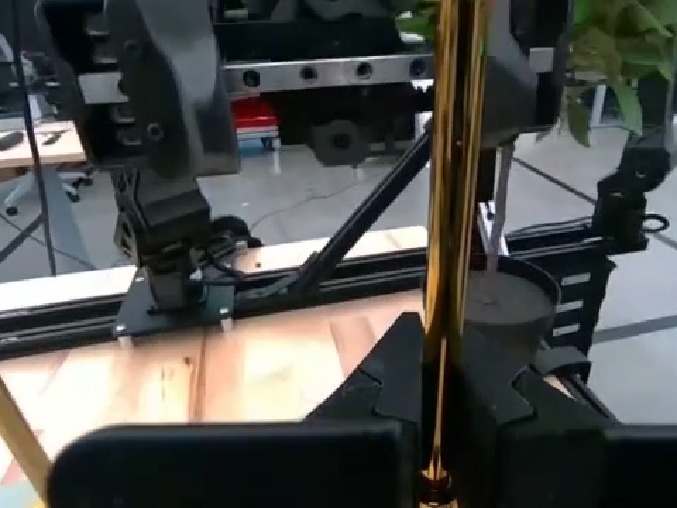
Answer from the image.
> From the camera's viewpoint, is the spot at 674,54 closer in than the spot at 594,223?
yes
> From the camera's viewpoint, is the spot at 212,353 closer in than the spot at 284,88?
no
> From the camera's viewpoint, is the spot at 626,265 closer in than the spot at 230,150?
no
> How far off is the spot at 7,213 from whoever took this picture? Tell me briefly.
Along the camera's viewing axis, the spot at 7,213 is 292.3 cm out.
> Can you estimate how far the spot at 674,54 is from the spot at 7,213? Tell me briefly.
A string stretched from the spot at 7,213 to the spot at 674,54 would measure 344.3 cm.
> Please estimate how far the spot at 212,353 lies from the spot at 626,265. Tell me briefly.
The straight-line distance between the spot at 212,353 and the spot at 626,265 is 229.3 cm.
